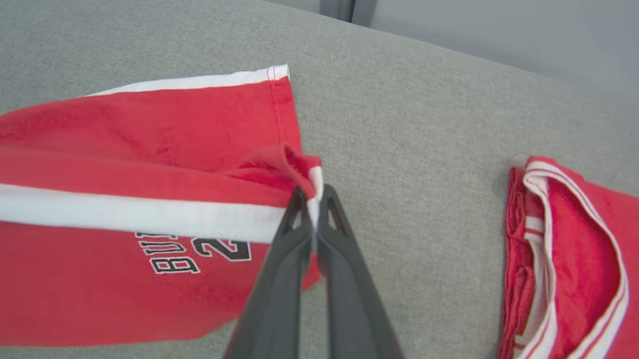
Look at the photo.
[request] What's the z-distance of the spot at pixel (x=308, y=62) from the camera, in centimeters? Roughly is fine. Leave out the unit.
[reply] 25
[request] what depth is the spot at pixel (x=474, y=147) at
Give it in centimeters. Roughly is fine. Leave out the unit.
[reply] 23
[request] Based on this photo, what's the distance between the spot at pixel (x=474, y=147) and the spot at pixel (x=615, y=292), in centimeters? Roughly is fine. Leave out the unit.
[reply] 13
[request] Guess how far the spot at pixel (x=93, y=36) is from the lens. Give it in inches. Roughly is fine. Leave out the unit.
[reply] 10
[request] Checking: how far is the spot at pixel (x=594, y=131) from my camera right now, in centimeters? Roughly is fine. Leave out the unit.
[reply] 25
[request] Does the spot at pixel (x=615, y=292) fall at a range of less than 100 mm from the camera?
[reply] No
